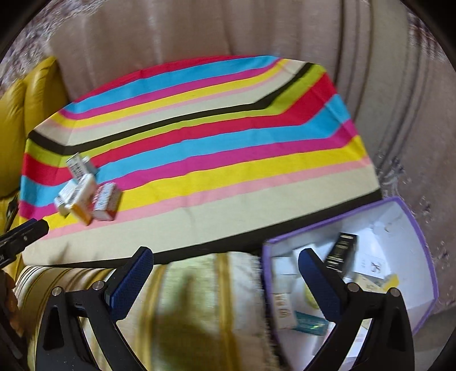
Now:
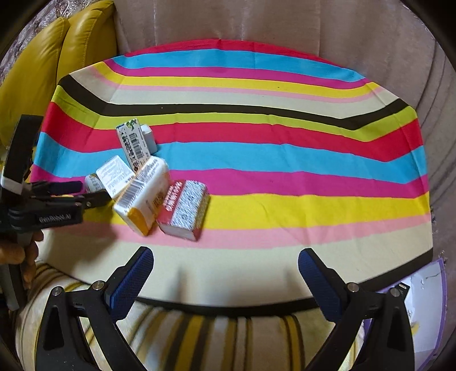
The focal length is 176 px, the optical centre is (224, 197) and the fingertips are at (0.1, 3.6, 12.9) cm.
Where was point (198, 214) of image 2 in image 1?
[111, 202]
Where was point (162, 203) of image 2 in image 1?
[92, 199]
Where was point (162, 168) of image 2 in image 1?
[90, 179]
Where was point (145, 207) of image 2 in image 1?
[82, 203]
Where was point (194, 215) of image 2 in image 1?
[106, 201]
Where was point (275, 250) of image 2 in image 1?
[160, 215]
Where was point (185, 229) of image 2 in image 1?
[101, 211]
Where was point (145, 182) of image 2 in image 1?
[80, 189]
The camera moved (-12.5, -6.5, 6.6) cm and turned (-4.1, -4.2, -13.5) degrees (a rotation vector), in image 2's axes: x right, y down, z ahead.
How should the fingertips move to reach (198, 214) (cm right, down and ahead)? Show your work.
Same point in image 1: (111, 202)
Lens distortion: too large to triangulate
Depth by eye ≈ 17.0 cm
Right of the camera = (x - centre x) · depth / focal length = (198 - 224) · 17.0 / 176 = -2.5 cm
Down from the camera = (y - centre y) · depth / focal length = (214 - 197) · 17.0 / 176 = 1.6 cm
From the fingertips = (right, down, depth) - fingertips = (-2.5, 1.6, 17.0) - (0.1, 3.6, 12.9) = (-2.6, -2.0, 4.1) cm
Between the fingers? no
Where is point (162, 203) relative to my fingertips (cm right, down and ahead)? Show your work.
Same point in image 1: (92, 199)
Lens distortion: too large to triangulate
Depth by eye ≈ 18.5 cm
Right of the camera ≈ -6.8 cm
Down from the camera ≈ 0.7 cm
From the fingertips = (right, down, depth) - fingertips = (-6.8, 0.7, 18.5) - (0.1, 3.6, 12.9) = (-6.9, -2.9, 5.6) cm
Between the fingers? no
